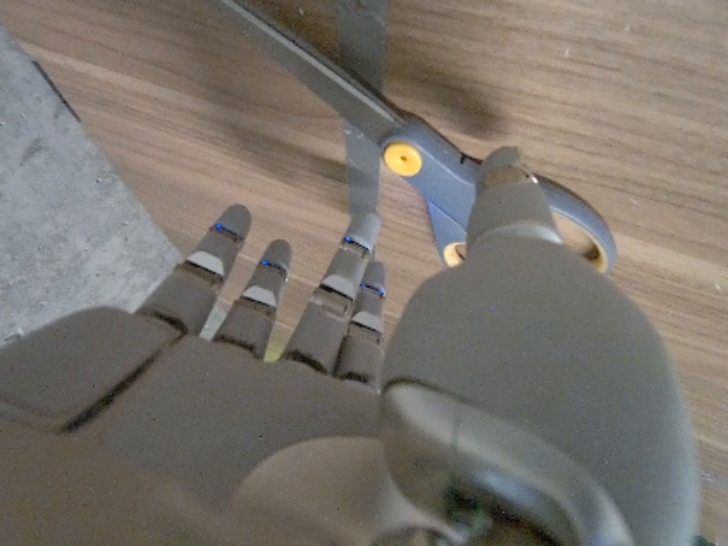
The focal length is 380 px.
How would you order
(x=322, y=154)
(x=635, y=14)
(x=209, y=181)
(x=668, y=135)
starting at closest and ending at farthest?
1. (x=635, y=14)
2. (x=668, y=135)
3. (x=322, y=154)
4. (x=209, y=181)

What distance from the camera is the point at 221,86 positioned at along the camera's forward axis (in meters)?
0.18

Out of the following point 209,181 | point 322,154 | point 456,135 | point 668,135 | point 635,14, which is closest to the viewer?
point 635,14

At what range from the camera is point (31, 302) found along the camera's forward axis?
27.9 centimetres

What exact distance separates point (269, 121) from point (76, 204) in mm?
200

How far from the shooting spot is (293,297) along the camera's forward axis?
0.40 m

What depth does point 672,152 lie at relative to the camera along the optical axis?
0.432 feet

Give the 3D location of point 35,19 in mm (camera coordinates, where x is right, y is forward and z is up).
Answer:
(-172, 194, 122)

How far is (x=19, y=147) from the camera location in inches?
9.40

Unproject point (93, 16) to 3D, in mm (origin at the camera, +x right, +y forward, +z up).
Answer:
(-128, 176, 112)

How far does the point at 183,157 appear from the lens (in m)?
0.25

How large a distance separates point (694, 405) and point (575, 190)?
21.0cm

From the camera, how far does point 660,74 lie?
4.51 inches

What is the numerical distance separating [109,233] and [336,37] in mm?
285

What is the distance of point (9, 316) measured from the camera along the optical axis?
0.27m

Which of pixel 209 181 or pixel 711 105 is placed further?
pixel 209 181

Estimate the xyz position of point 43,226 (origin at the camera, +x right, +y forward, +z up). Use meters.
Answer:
(-0.232, 0.270, 0.031)

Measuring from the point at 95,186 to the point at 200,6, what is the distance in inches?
8.40

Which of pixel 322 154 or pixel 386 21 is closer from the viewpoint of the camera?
pixel 386 21

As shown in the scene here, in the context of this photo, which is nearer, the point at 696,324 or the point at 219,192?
the point at 696,324

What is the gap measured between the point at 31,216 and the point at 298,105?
0.22m

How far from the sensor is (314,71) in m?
0.15

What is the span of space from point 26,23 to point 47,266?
15.7cm
